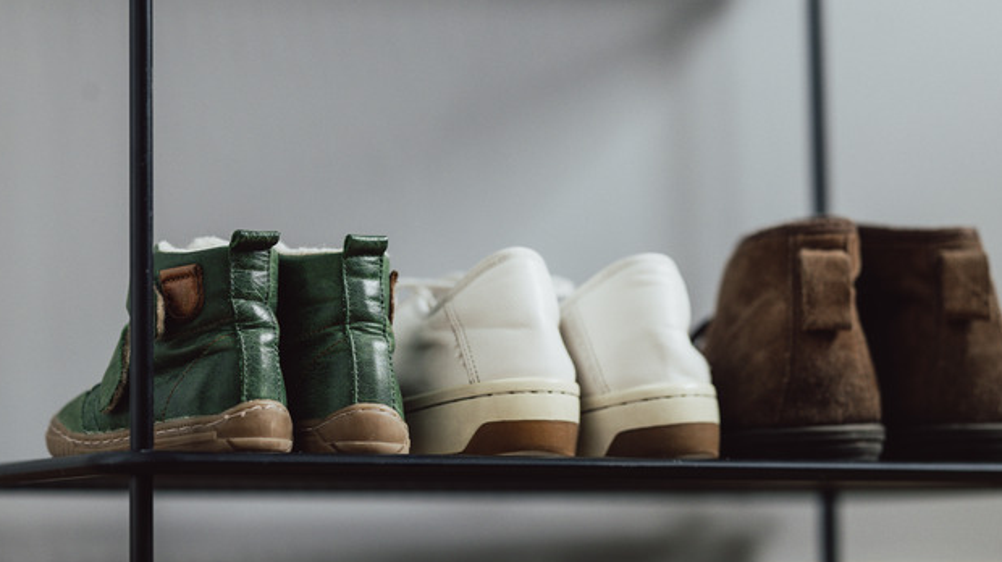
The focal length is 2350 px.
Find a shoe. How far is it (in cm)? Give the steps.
Position in the image: (196, 357)
Edges: (73, 454), (277, 234)
Span in pixels = sqrt((277 - 73)^2 + (454 - 234)^2) = 300 px
Actual span: about 14.7 cm
Distance = focal length * actual span / span in pixels = 2350 * 14.7 / 300 = 115.2 cm
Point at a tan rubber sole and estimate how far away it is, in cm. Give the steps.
Position in the image: (191, 431)
Edges: (49, 444), (291, 425)
Span in pixels = sqrt((291 - 49)^2 + (444 - 425)^2) = 243 px
Actual span: about 11.7 cm
Distance = focal length * actual span / span in pixels = 2350 * 11.7 / 243 = 113.1 cm
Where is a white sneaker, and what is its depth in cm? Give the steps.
Position in the image: (639, 364)
Edges: (614, 264), (663, 456)
Span in pixels = sqrt((663 - 614)^2 + (456 - 264)^2) = 198 px
Actual span: about 10.6 cm
Distance = focal length * actual span / span in pixels = 2350 * 10.6 / 198 = 125.8 cm
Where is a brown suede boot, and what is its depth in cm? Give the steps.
Position in the image: (792, 348)
Edges: (786, 225), (799, 457)
Span in pixels = sqrt((799 - 786)^2 + (457 - 225)^2) = 232 px
Actual span: about 13.0 cm
Distance = focal length * actual span / span in pixels = 2350 * 13.0 / 232 = 131.7 cm
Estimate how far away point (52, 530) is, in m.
1.514
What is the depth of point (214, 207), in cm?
155.3
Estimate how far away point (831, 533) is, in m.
1.684
